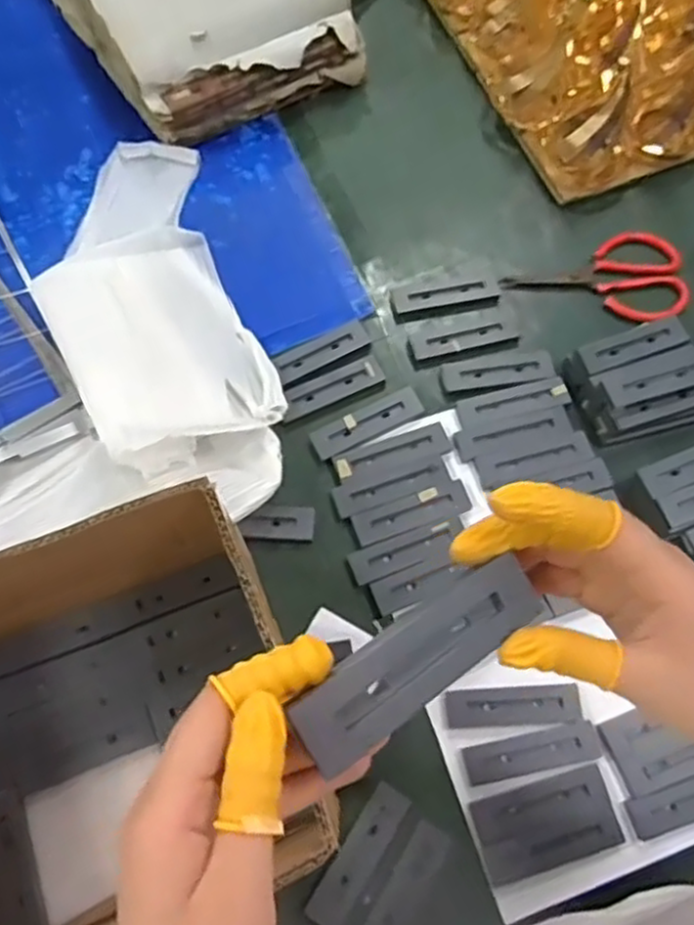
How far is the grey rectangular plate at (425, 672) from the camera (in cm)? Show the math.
Endpoints: (303, 746), (526, 576)
Real span: about 10.9 cm
Apparent span = sqrt((526 - 303)^2 + (746 - 576)^2) = 280 px
Focal length: about 720 px
Distance from the camera = focal length * real span / apparent span = 720 * 10.9 / 280 = 28.0 cm
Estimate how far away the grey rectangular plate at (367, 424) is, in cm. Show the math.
Endpoints: (313, 449), (419, 399)
Real span: about 11.2 cm
Apparent span = sqrt((419 - 313)^2 + (449 - 399)^2) = 117 px
Distance from the camera = focal length * real span / apparent span = 720 * 11.2 / 117 = 68.9 cm
